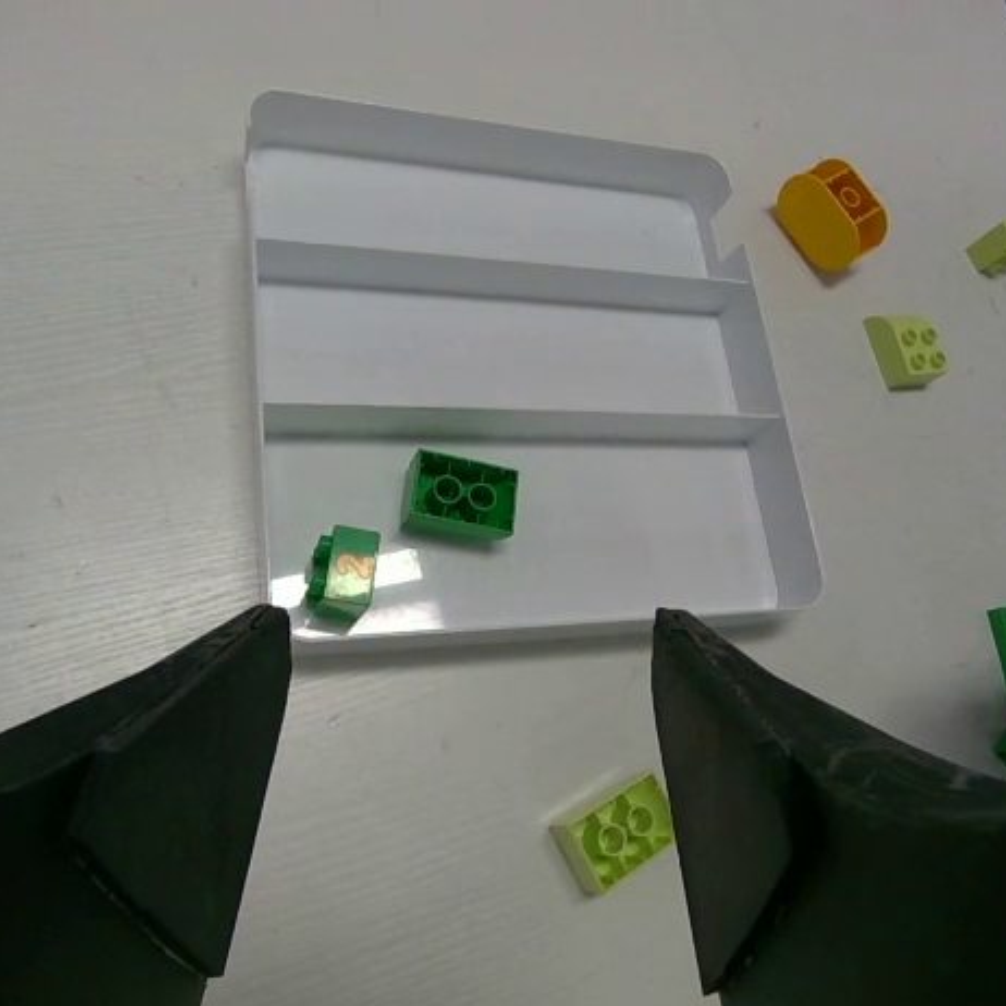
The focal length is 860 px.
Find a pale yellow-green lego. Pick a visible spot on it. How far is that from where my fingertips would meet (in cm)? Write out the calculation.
Where the fingertips would meet: pixel (466, 627), depth ≈ 14.9 cm
Pale yellow-green lego: pixel (615, 830), depth ≈ 36.2 cm
Forward = object depth - fingertip depth = 36.2 - 14.9 = 21.3 cm
Right of the fingertips ≈ 5.5 cm
Down from the fingertips ≈ 11.1 cm
Total distance = √(forward² + right² + down²) = √(21.3² + 5.5² + 11.1²) = 24.6 cm
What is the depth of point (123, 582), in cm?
34.6
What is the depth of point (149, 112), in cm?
41.5
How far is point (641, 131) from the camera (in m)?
0.520
